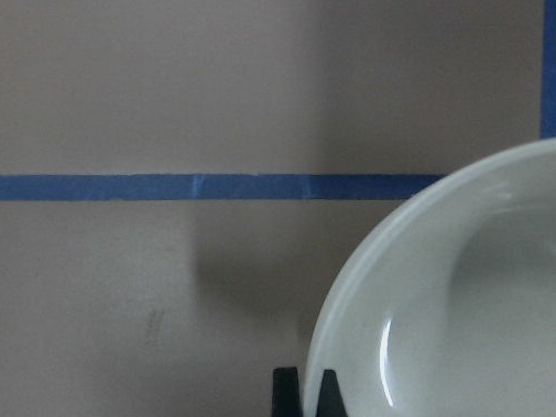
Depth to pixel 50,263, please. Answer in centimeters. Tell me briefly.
Pixel 50,263 has a depth from the camera of 19.4 cm.

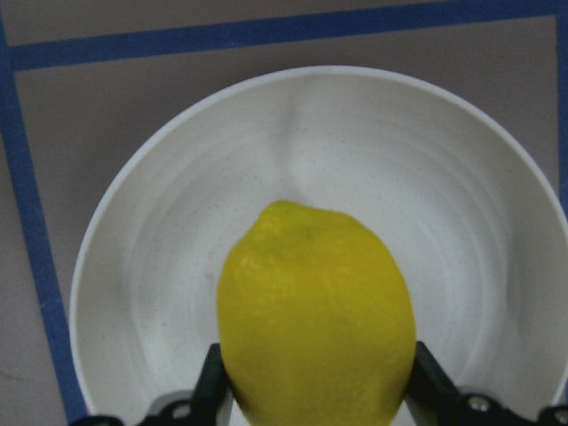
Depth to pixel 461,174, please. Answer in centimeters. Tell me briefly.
Pixel 461,174 has a depth from the camera of 17.0 cm.

